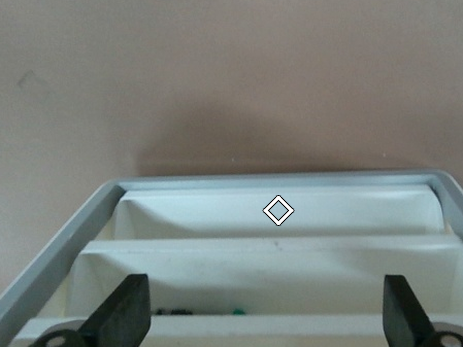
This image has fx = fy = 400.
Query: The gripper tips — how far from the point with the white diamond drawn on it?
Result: 160 millimeters
